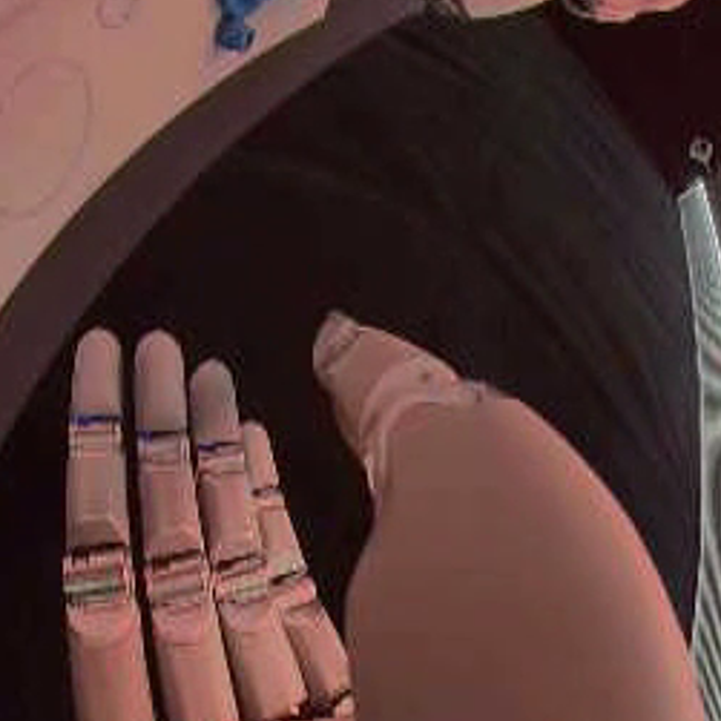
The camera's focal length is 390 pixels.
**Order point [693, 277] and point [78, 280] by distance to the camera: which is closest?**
Point [78, 280]

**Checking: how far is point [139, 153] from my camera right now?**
224 mm

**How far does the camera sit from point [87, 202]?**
198 mm

